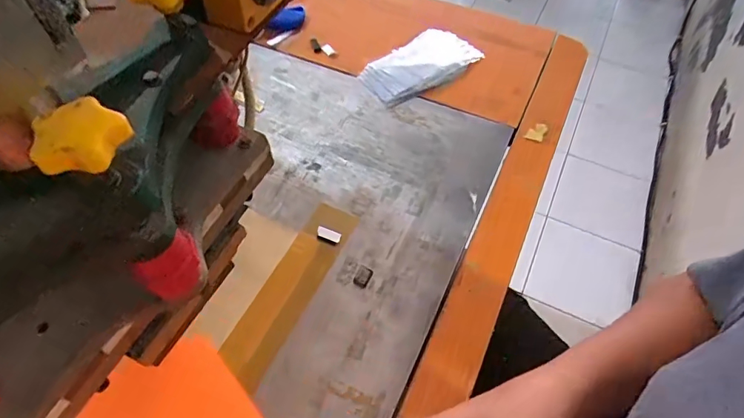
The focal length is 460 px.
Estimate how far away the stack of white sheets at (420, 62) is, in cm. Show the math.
Edges: (371, 94), (465, 40)
True span ≈ 14.0 cm
Apparent span = sqrt((465 - 371)^2 + (94 - 40)^2) = 108 px
Depth = focal length * true span / apparent span = 460 * 14.0 / 108 = 59.6 cm
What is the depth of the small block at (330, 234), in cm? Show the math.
Edges: (317, 230), (340, 239)
True span ≈ 2.6 cm
Apparent span = sqrt((340 - 317)^2 + (239 - 230)^2) = 25 px
Depth = focal length * true span / apparent span = 460 * 2.6 / 25 = 47.8 cm
